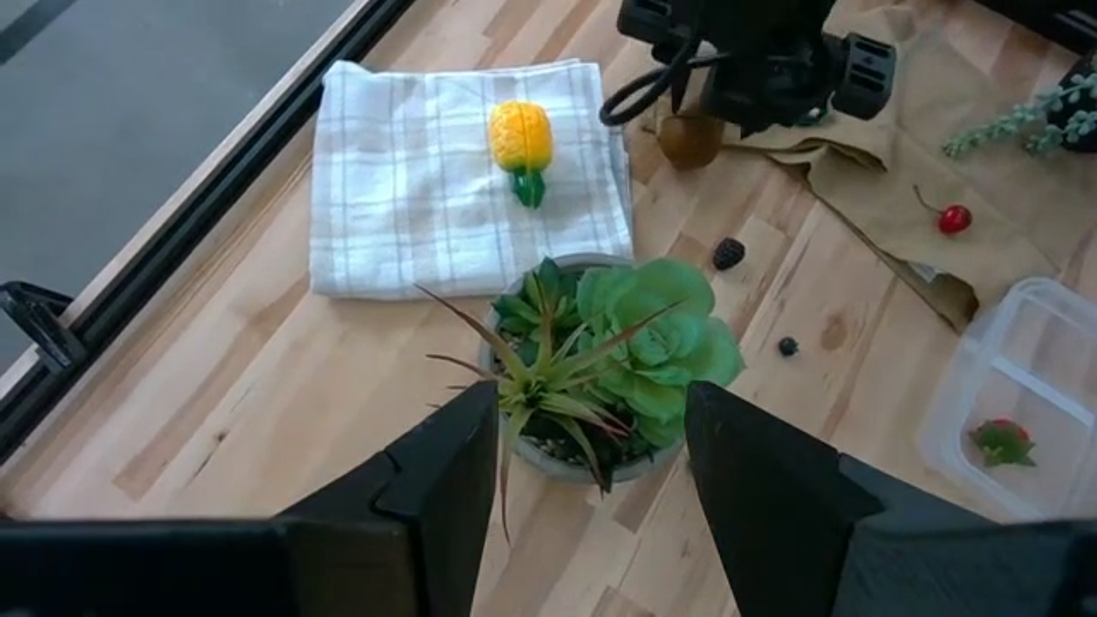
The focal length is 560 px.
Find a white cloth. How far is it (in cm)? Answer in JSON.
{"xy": [424, 223], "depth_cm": 43.4}
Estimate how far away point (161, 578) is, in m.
0.035
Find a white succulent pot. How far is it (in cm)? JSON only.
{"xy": [569, 472], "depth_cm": 29.8}
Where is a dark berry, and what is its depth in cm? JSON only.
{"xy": [729, 254], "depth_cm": 45.2}
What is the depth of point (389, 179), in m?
0.440
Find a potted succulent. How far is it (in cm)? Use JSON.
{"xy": [604, 335], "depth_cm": 28.4}
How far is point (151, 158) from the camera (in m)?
1.368
